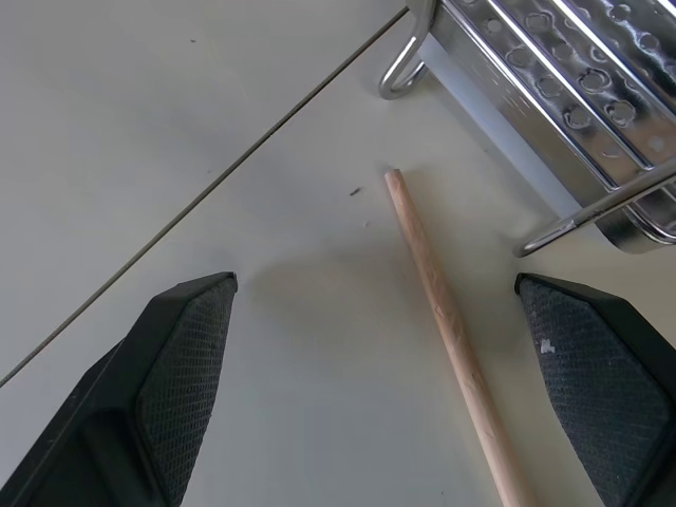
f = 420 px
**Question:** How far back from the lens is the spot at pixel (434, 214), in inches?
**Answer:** 4.4 inches

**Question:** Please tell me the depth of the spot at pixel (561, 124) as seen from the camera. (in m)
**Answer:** 0.088 meters

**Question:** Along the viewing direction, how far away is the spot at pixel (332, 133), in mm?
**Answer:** 120 millimeters

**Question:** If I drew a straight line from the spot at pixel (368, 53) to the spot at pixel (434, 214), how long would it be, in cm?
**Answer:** 5.5 centimeters

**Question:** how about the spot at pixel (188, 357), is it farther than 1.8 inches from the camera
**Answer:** Yes

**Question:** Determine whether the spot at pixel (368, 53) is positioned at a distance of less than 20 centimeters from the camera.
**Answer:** Yes

